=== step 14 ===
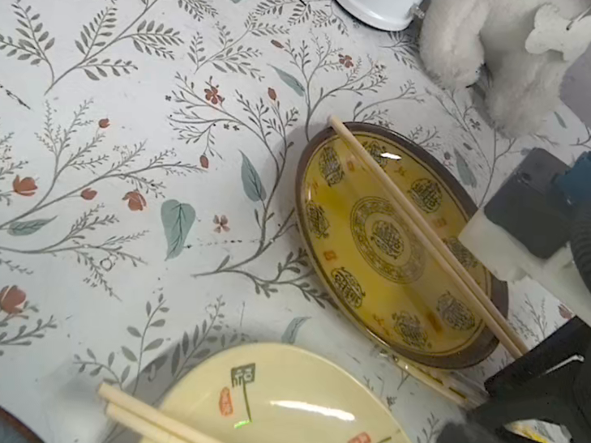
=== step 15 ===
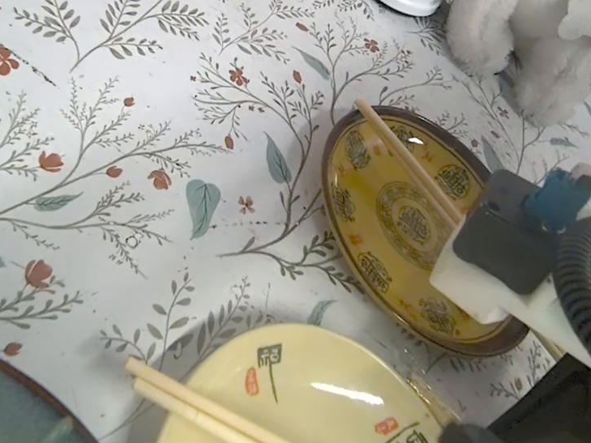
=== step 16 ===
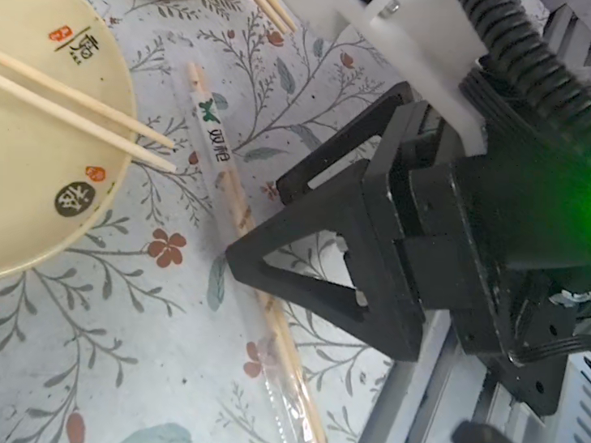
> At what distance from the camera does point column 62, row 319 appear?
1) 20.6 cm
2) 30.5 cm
1
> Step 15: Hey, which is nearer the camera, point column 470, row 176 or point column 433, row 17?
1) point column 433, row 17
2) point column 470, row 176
2
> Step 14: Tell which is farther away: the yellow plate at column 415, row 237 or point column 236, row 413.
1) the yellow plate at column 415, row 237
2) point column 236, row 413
1
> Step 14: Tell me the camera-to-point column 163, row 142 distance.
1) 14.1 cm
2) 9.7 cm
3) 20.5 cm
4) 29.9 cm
4
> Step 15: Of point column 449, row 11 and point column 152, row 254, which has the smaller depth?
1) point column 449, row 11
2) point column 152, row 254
2
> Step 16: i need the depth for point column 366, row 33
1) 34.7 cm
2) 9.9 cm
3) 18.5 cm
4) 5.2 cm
3
